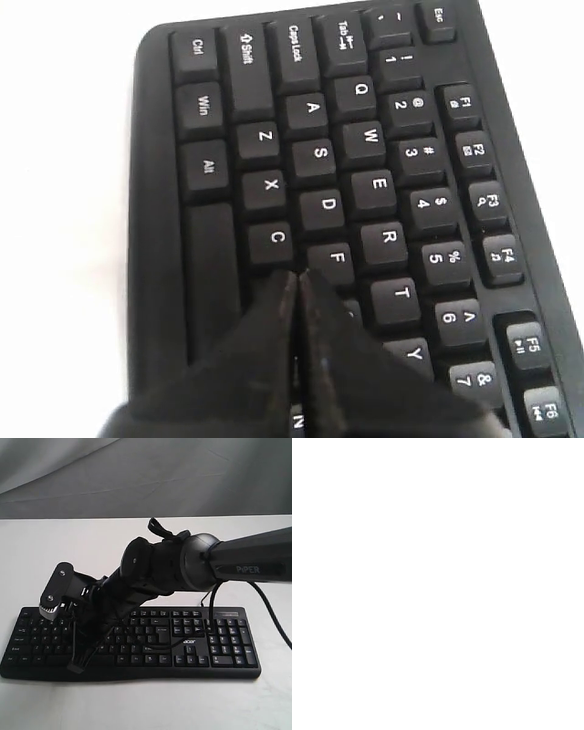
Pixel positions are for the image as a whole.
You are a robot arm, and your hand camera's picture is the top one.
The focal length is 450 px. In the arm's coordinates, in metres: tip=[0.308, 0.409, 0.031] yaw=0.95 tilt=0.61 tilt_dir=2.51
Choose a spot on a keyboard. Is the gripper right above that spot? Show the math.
Keyboard: pixel (365, 182)
Spot straight below the gripper: (293, 325)
Gap right in the picture ≈ 0.025 m
Gap up in the picture ≈ 0.049 m
Picture right, in the arm's axes = (cos(yaw), sin(yaw)) = (cos(0.95), sin(0.95)) = (0.582, 0.813)
Picture up, in the arm's axes = (-sin(yaw), cos(yaw)) = (-0.813, 0.582)
Move = gap right × picture right + gap up × picture up = 0.025 × (0.582, 0.813) + 0.049 × (-0.813, 0.582) = (-0.025, 0.049) m
Goal = tip + move = (0.308, 0.409) + (-0.025, 0.049) = (0.283, 0.458) m
Length of the move = √((-0.025)² + 0.049²) = 0.055 m
Lined up (within 0.02 m)? 0.055 ≥ 0.02, so no
